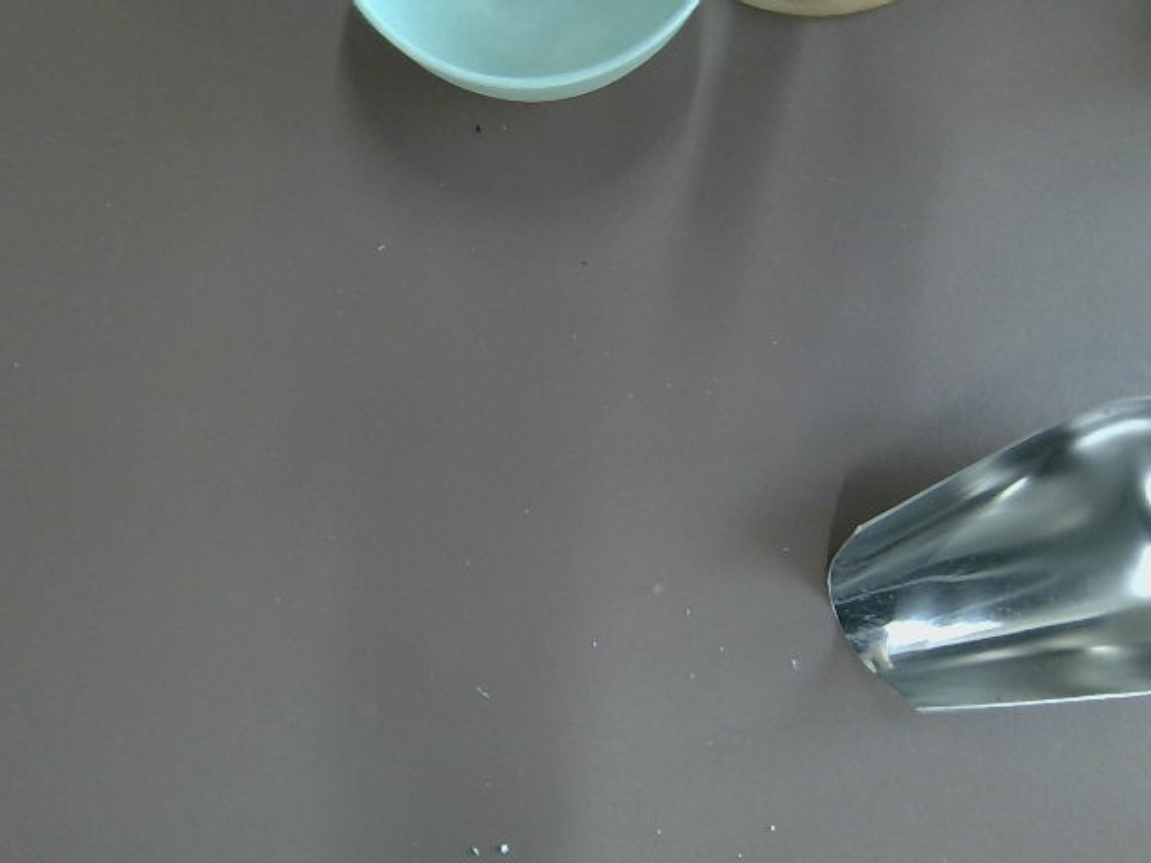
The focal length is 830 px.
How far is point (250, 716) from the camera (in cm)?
32.5
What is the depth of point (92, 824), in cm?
32.8
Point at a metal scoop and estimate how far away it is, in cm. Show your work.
Position in the image: (1008, 560)
Edges: (985, 456), (1007, 707)
Size in pixels = sqrt((1007 - 985)**2 + (707 - 456)**2) = 252 px
Physical size ~ 8.9 cm
Depth = focal length * physical size / size in pixels = 830 * 8.9 / 252 = 29.3 cm
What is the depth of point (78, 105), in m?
0.33
